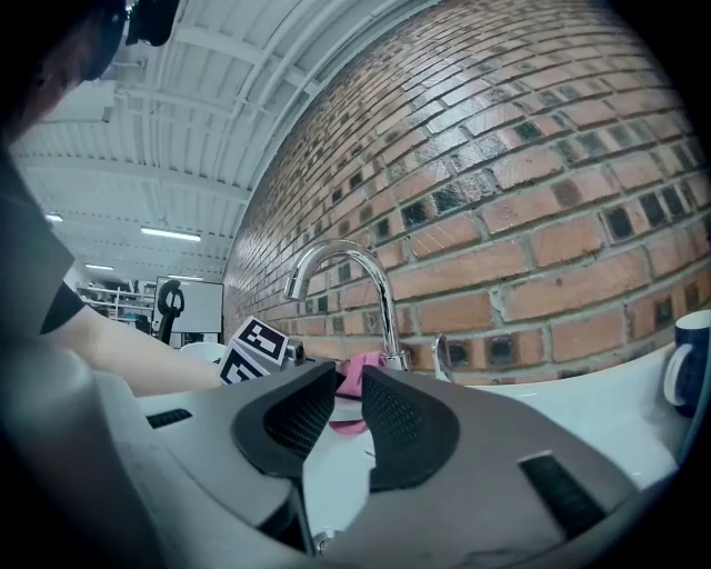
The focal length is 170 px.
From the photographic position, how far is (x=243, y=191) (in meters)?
2.114

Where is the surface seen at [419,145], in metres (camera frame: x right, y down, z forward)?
(0.148, -0.292, 0.282)

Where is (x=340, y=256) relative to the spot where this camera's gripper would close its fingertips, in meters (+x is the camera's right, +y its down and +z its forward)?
(-0.004, -0.085, 0.096)

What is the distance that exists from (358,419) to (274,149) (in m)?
1.987

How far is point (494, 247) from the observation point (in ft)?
0.628

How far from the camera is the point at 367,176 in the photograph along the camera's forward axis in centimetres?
38.5

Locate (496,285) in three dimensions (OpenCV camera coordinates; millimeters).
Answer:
(201, 4, 188)

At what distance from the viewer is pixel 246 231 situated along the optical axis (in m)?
1.666

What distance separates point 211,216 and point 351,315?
362.0 cm

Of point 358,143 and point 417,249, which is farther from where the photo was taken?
point 358,143

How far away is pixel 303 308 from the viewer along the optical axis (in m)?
0.539

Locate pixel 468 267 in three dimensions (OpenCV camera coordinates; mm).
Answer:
(175, -22, 218)

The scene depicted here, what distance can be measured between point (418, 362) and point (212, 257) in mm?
5533

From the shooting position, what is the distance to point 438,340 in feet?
0.468

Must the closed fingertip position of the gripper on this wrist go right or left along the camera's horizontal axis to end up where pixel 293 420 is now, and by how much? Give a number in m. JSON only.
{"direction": "left", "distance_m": 0.021}

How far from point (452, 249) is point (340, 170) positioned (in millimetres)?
425

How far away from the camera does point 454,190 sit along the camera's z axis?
0.234 metres

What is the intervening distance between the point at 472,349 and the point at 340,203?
45.4 centimetres

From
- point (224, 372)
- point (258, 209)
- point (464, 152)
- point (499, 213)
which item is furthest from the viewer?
point (258, 209)

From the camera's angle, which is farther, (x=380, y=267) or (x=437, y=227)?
(x=437, y=227)

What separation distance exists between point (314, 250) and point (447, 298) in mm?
206

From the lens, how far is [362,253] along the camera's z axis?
21.5cm

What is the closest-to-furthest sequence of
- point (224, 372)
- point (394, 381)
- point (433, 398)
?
point (433, 398) < point (394, 381) < point (224, 372)

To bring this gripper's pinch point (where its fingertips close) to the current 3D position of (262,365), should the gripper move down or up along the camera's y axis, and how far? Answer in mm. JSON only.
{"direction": "down", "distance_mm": 32}

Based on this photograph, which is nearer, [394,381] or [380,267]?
[394,381]

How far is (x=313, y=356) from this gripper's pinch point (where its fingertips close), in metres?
0.422

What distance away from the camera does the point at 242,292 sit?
1.382 meters
